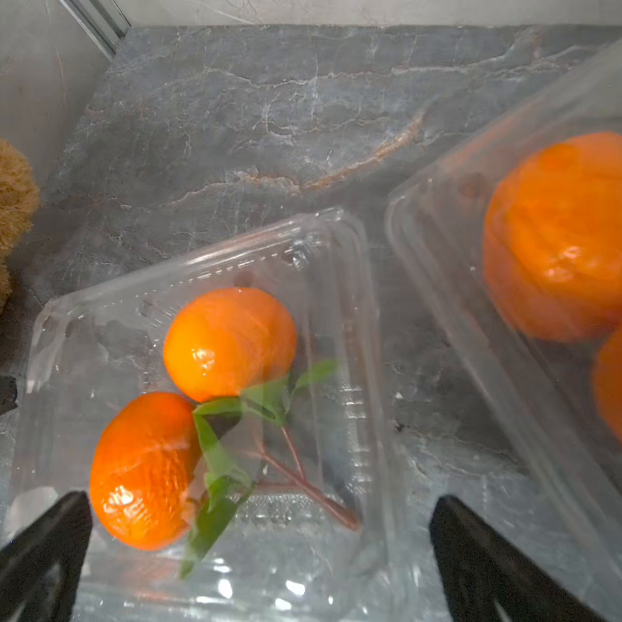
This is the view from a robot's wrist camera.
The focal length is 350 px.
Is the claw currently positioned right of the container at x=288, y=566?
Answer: No.
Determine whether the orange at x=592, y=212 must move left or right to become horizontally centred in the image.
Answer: Left.
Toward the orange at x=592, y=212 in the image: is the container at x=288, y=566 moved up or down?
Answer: Up.
